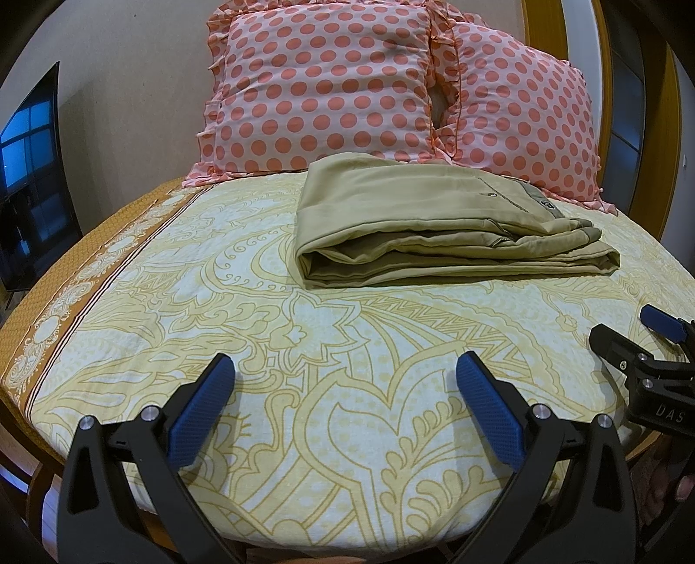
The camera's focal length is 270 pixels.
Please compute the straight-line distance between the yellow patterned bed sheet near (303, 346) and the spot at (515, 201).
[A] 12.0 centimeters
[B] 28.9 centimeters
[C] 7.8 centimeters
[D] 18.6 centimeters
[B]
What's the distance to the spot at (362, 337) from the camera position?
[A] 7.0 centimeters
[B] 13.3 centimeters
[B]
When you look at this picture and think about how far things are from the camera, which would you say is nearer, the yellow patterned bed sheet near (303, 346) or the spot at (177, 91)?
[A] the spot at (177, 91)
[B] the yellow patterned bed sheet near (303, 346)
[B]
